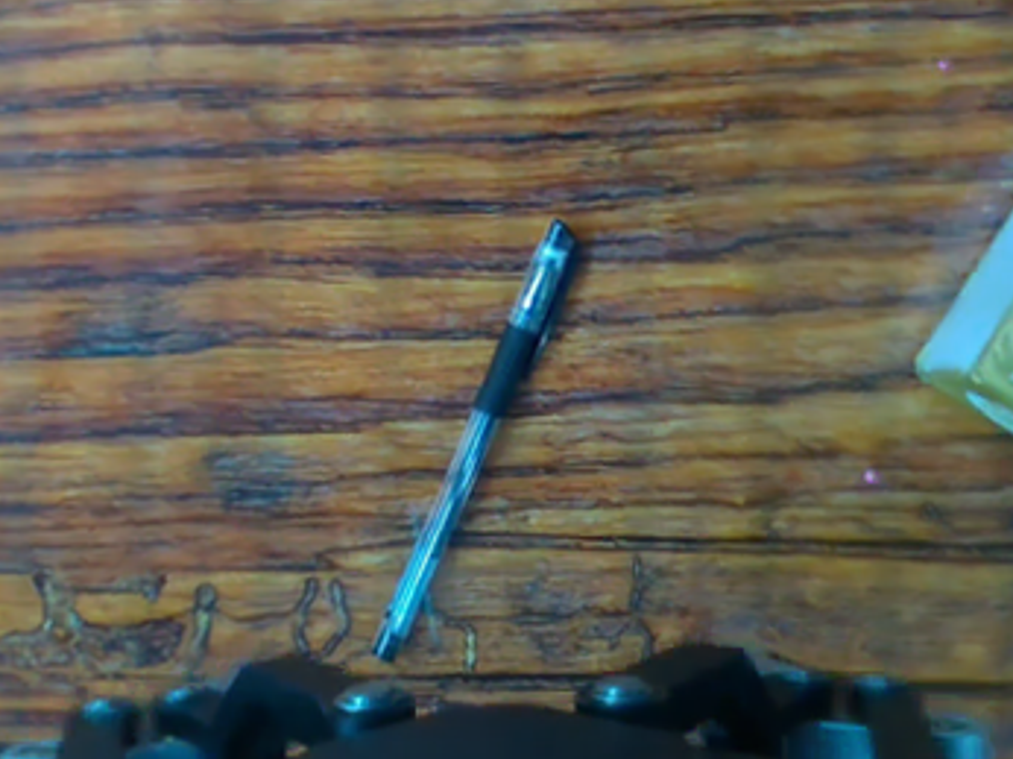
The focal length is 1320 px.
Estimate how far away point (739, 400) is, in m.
0.42
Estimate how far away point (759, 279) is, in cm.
42.4
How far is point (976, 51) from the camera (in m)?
0.42
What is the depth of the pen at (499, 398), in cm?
41.9
